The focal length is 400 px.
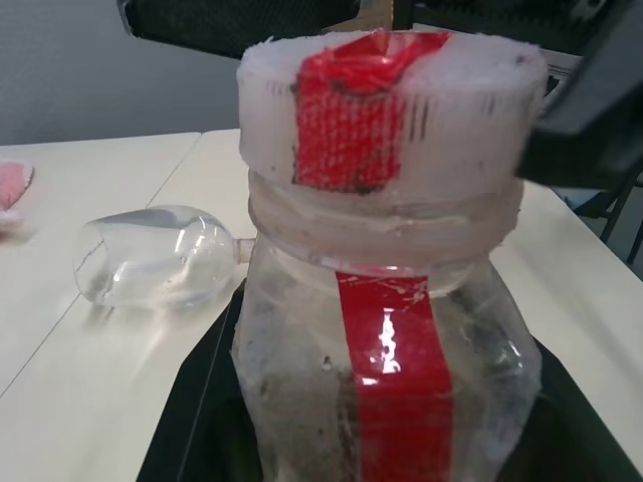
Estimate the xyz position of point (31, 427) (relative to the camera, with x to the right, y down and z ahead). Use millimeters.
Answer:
(-160, 101, 213)

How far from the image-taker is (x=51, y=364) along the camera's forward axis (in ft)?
0.816

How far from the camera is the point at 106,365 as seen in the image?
0.244 metres

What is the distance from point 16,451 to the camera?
202 millimetres

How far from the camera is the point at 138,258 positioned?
0.280m

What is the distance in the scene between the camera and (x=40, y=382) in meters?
0.238

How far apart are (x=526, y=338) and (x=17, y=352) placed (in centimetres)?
31.1

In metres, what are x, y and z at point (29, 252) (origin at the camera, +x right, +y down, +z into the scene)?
(-0.270, 0.010, 0.358)

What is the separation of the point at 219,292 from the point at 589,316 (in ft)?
0.806

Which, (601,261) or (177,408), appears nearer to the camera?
(177,408)

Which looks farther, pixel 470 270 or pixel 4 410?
pixel 4 410

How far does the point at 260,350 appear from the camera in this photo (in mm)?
61

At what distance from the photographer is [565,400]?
0.198 ft

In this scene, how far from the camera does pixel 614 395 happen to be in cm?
20.4

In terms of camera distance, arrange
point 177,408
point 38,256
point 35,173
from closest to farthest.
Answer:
point 177,408 < point 38,256 < point 35,173

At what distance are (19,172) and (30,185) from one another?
0.115 feet

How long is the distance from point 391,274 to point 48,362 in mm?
276

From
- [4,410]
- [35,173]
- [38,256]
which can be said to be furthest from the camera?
[35,173]

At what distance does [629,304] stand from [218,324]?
0.283 meters

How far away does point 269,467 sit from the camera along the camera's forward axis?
0.061 meters

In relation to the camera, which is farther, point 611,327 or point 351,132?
point 611,327

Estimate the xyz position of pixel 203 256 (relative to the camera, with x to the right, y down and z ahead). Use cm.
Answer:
(-8.3, 1.0, 27.4)
